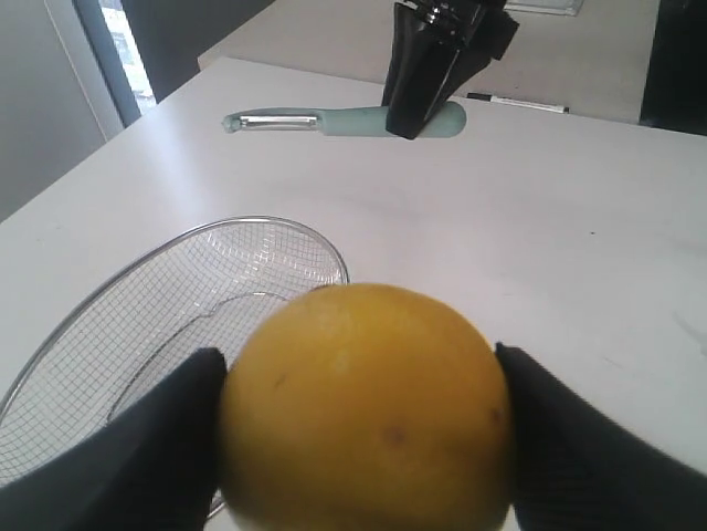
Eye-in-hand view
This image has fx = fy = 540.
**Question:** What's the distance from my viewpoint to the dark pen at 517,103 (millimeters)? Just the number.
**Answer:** 757

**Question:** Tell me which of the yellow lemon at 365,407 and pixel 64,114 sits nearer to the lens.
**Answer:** yellow lemon at 365,407

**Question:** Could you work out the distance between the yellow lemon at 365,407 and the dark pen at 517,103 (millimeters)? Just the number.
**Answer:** 741

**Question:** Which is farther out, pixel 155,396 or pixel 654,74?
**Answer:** pixel 654,74

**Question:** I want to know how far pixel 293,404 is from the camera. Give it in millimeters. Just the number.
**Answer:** 89

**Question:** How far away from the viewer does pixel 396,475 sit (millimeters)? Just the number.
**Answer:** 84

